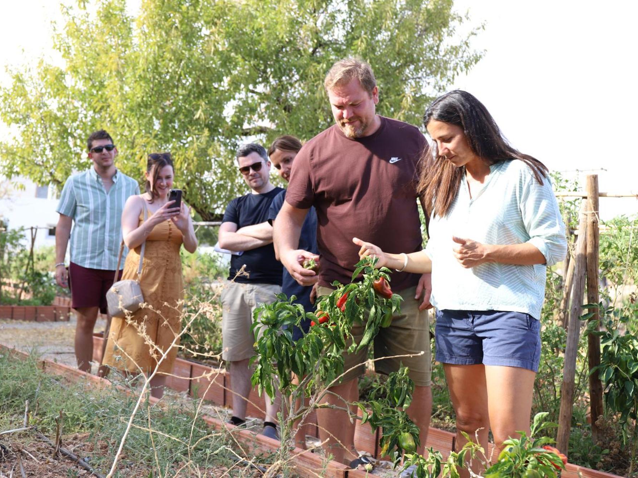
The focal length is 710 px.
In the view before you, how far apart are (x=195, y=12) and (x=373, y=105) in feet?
44.1

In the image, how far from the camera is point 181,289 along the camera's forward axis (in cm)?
484

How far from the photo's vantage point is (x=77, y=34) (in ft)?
60.0

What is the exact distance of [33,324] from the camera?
1092 centimetres

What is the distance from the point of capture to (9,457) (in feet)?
9.92

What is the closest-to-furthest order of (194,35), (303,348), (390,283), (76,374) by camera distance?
(303,348), (390,283), (76,374), (194,35)

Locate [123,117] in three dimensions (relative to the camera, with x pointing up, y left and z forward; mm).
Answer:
(2738, 4381, 15906)

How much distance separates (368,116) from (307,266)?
0.75 meters

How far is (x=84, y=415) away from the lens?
3.55 meters

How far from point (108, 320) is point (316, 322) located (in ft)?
11.8

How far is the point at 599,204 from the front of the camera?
394cm

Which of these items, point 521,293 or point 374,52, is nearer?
point 521,293

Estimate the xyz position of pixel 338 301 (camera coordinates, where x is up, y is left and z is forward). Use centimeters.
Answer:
(-23, -7, 259)

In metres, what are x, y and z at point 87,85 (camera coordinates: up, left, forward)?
(3.95, 5.97, 18.24)

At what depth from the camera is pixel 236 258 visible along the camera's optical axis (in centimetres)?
464

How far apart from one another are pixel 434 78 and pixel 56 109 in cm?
1012

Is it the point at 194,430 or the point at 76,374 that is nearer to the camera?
the point at 194,430

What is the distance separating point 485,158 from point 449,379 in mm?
891

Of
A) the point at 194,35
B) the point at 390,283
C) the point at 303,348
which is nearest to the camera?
the point at 303,348

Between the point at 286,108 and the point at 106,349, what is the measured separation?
494 inches

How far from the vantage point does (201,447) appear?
3.28m

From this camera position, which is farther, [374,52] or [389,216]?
[374,52]

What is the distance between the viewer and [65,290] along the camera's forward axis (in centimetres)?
1358
